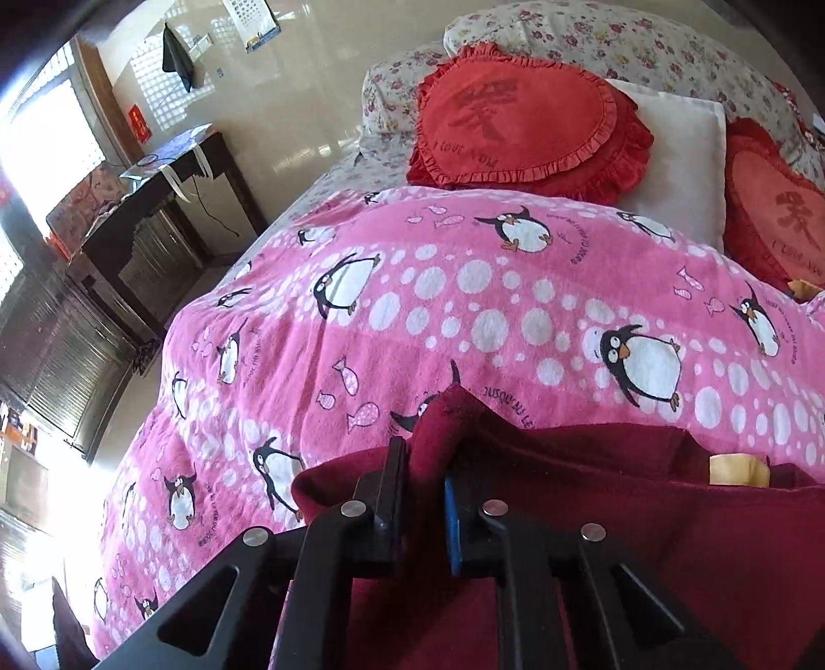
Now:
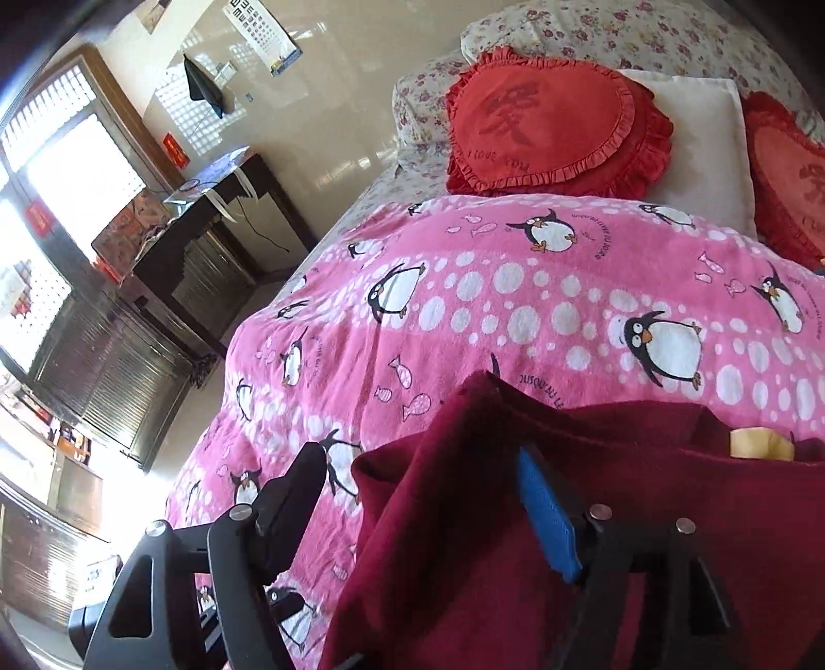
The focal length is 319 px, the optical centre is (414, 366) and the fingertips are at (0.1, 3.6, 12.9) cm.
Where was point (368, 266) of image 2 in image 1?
[316, 254]
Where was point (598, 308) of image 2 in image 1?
[572, 317]
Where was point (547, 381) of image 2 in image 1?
[514, 395]
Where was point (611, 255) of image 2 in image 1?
[588, 261]
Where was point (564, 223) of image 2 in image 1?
[538, 223]
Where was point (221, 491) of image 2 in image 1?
[155, 497]
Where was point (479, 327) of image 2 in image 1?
[439, 330]
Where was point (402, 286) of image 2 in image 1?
[353, 279]
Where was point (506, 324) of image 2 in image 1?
[469, 328]
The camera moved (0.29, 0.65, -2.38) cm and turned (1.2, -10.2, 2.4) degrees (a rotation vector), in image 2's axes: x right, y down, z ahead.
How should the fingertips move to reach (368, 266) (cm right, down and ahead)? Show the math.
Match in image 1: (316, 254)
Lens distortion: small
Corrected for the turn = (316, 254) rotated by (-1.2, 10.2, -2.4) degrees = (372, 268)
Shift in x = 372 - 368 = 4 px, too small to triangulate
Depth by eye ≈ 29.9 cm
Right of the camera ≈ -4.5 cm
Down from the camera ≈ -9.8 cm
From the fingertips = (right, down, depth) - fingertips = (-4.5, -9.8, 29.9) - (0.1, 3.6, 12.9) = (-4.6, -13.4, 17.0) cm
Between the fingers? no
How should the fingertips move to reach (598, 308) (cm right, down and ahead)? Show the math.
Match in image 1: (572, 317)
Lens distortion: too large to triangulate
Depth by eye ≈ 16.2 cm
Right of the camera ≈ 10.7 cm
Down from the camera ≈ -3.3 cm
From the fingertips = (right, down, depth) - fingertips = (10.7, -3.3, 16.2) - (0.1, 3.6, 12.9) = (10.6, -6.9, 3.3) cm
Between the fingers? no
